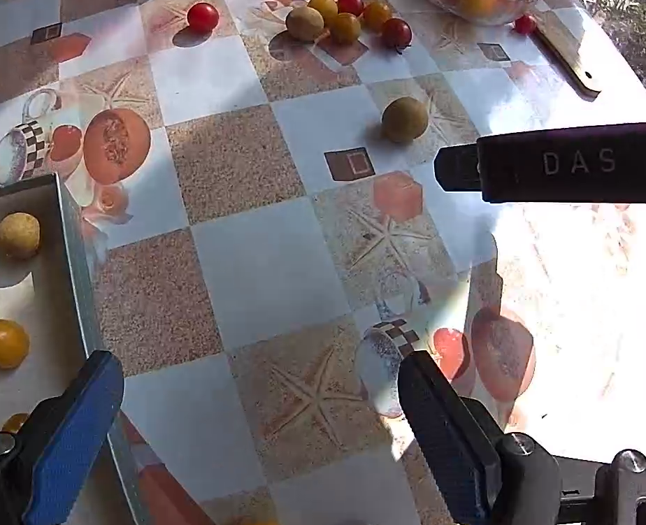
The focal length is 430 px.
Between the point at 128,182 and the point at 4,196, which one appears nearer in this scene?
the point at 4,196

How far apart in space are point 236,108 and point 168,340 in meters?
0.14

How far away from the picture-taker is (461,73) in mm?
281

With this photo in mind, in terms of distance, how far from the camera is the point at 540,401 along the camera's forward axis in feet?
0.70

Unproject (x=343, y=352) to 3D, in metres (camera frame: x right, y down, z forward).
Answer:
(0.010, 0.043, 0.205)

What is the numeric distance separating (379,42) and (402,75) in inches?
1.32

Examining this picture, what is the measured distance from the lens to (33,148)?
0.21 meters

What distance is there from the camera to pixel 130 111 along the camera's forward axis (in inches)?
8.99

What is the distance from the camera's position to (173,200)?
0.21 m

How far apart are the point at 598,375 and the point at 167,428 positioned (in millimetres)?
247

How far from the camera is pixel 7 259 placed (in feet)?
0.61

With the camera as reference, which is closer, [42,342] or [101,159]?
[42,342]

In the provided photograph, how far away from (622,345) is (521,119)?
170mm

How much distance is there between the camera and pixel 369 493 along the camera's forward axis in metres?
0.18

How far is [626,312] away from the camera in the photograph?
0.789ft

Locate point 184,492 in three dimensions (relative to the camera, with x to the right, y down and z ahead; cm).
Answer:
(-6.0, 10.7, 17.1)

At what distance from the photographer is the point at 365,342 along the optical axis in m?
0.21

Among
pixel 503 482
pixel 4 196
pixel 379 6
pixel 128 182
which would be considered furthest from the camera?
pixel 379 6

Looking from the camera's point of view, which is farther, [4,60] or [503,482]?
[4,60]

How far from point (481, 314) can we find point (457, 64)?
0.18 meters

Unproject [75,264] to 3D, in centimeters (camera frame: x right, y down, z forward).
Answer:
(-10.9, 0.2, 16.9)

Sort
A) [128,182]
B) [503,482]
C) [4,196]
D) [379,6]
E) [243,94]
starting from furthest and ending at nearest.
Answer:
[379,6] → [243,94] → [128,182] → [4,196] → [503,482]

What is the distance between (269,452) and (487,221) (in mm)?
173
